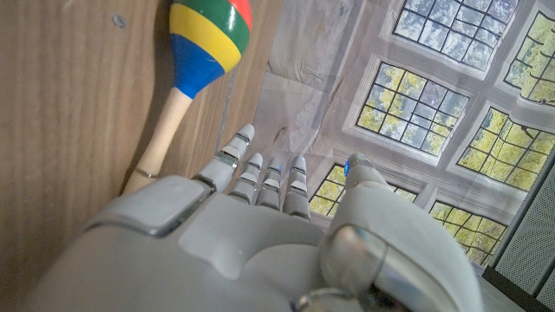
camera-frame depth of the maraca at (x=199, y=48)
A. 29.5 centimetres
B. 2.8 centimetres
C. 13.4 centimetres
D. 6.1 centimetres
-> C.
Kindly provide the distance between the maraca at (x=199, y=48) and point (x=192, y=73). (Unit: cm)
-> 1.7 centimetres
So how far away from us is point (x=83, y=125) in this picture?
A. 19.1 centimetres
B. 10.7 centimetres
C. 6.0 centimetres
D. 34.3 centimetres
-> B.
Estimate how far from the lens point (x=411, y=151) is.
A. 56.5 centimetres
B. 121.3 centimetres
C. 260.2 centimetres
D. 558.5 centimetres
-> A.
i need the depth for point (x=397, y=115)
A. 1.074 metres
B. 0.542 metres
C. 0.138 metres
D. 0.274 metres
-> B.
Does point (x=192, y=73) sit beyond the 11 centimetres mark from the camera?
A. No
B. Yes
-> B.
